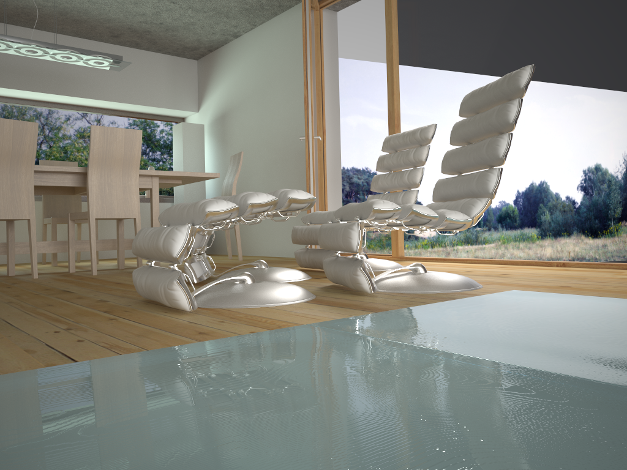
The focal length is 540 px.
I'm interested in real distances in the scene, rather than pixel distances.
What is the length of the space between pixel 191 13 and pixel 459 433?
5.41 metres

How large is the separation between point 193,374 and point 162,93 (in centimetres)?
602

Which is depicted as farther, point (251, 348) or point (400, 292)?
point (400, 292)

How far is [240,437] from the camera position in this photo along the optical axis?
0.72 m

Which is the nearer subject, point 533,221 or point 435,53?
point 533,221

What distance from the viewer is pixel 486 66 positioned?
3804 mm

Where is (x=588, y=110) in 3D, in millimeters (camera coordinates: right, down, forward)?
(1652, -652, 3265)

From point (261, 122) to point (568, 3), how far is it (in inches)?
127

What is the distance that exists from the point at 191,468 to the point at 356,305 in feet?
4.41

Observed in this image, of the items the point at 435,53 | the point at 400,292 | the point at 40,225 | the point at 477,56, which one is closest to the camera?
the point at 400,292

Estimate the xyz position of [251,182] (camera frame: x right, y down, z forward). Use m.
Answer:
(-0.67, -0.39, 5.90)

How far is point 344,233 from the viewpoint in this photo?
2.20 metres

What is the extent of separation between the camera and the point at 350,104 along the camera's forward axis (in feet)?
64.6

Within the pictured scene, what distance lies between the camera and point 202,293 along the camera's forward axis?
208cm

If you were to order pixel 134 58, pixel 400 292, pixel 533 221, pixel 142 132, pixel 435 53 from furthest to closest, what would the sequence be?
pixel 142 132 > pixel 134 58 > pixel 435 53 > pixel 533 221 > pixel 400 292

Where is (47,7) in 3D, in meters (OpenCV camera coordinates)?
(-2.53, -2.01, 5.17)

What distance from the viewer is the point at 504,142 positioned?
232 cm

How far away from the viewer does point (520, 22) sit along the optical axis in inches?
142

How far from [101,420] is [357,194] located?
62.5 ft

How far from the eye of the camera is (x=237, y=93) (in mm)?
6125

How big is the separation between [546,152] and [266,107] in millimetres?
3063

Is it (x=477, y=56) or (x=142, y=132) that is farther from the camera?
(x=142, y=132)

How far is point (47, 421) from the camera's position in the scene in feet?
2.65
